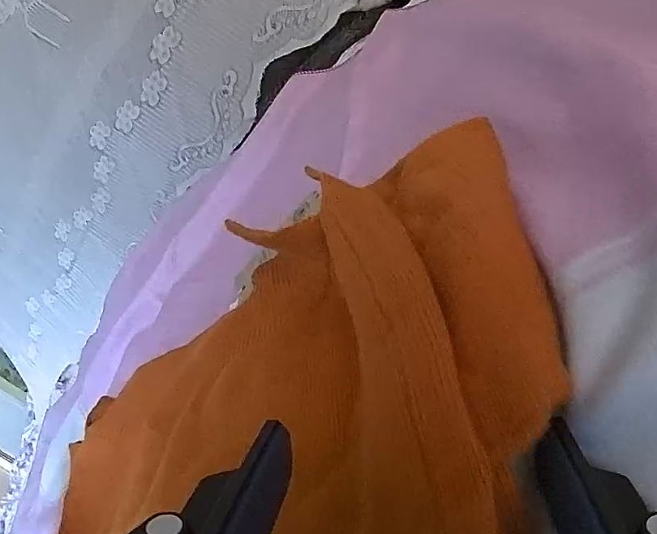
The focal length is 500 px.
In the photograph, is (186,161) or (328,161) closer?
(328,161)

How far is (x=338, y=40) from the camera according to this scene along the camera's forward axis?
518 mm

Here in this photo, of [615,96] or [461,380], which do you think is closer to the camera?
[461,380]

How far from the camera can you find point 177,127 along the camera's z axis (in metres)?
0.64

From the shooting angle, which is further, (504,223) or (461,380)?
(504,223)

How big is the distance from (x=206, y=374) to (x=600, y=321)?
0.614ft

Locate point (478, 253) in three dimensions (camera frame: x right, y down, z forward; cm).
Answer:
(4.1, -0.4, 13.2)

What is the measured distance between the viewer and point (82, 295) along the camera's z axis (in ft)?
2.83

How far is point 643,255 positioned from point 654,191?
0.02 m

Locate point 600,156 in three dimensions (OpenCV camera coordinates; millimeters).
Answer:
(82, -36, 135)

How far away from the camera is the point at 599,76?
6.05 inches

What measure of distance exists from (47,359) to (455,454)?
1.05m

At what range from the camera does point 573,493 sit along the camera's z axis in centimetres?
7.8

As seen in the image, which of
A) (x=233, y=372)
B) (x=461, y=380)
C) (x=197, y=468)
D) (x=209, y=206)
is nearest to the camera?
(x=461, y=380)

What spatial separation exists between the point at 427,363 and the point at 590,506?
0.06m

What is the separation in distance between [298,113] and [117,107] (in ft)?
1.12

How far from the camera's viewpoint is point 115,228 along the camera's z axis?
0.77m

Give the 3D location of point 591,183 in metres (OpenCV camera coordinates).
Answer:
(0.077, -0.026, 0.132)

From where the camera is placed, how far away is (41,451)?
669 millimetres

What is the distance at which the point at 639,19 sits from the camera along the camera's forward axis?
5.93 inches

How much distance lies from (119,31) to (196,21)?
11.2 cm

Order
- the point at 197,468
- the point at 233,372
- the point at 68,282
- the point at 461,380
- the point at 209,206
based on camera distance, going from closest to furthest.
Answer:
1. the point at 461,380
2. the point at 197,468
3. the point at 233,372
4. the point at 209,206
5. the point at 68,282

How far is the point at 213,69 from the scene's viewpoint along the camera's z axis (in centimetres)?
57.6
